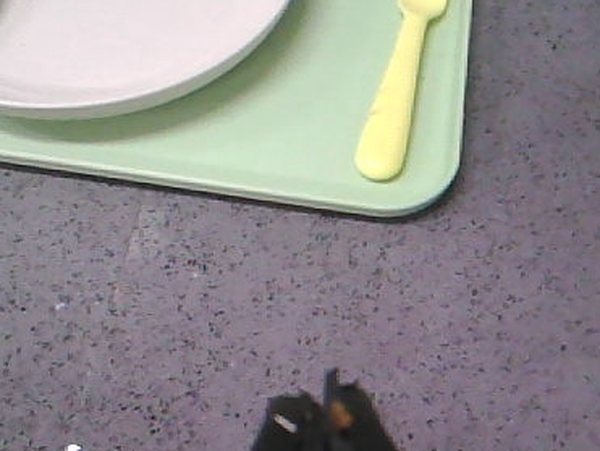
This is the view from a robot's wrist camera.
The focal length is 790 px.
[request] Give the depth of pixel (319, 377) relative to the camera. In centimetres, please. Use a full sentence.
[reply] The camera sees pixel (319, 377) at a depth of 31.0cm.
[request] Are the camera and pixel (306, 246) separated by more than 15cm? (Y/N)
[reply] Y
[request] farther from camera: pixel (97, 413) or pixel (479, 144)? Use a full sentence.
[reply] As for pixel (97, 413) and pixel (479, 144), the farther away is pixel (479, 144).
